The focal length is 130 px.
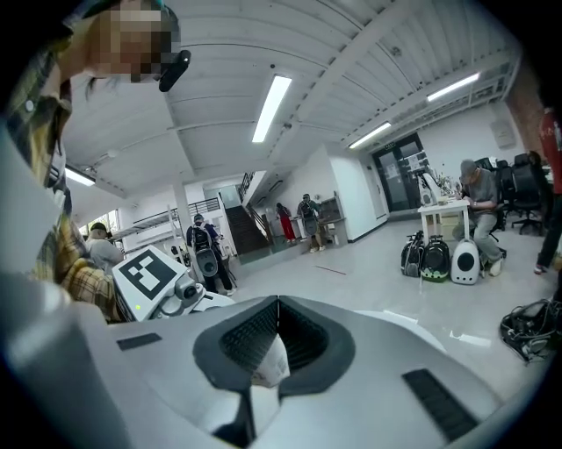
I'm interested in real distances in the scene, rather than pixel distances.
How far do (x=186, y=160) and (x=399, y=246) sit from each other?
4.213 meters

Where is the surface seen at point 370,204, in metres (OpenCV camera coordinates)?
(2.707, -0.778, 3.565)

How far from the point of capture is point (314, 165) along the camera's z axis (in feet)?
11.485

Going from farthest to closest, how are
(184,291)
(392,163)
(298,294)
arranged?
1. (392,163)
2. (298,294)
3. (184,291)

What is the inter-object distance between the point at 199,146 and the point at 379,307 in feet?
11.441

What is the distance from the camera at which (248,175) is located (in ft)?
15.140

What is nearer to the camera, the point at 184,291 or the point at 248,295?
the point at 184,291

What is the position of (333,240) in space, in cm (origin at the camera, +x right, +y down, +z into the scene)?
(136.3, 27.1, 332.7)

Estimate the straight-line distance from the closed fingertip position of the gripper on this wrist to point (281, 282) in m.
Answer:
2.329

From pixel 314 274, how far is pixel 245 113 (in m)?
2.871

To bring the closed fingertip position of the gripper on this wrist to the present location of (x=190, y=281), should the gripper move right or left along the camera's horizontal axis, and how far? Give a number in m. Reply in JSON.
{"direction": "left", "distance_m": 0.104}

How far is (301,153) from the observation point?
3.349 metres

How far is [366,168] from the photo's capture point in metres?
3.687

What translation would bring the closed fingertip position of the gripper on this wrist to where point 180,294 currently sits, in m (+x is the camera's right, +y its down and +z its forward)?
(-0.111, 0.022, 0.019)

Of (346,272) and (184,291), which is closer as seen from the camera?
(184,291)

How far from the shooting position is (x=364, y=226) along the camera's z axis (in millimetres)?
3378

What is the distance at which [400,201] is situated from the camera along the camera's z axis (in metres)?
3.522

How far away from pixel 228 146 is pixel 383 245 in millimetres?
3708

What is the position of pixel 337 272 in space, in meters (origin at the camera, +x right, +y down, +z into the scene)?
(0.920, 0.681, 2.013)

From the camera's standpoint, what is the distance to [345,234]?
3248 millimetres

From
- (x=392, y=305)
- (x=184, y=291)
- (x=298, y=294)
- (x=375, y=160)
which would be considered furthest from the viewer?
(x=375, y=160)

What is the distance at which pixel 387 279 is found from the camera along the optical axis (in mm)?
1345

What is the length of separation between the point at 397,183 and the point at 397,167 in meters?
0.549

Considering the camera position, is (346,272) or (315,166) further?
(315,166)

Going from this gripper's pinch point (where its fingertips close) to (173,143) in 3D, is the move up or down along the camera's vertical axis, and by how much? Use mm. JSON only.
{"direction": "up", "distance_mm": 1416}

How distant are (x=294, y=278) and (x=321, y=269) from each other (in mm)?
521

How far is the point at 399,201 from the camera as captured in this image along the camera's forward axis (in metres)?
3.548
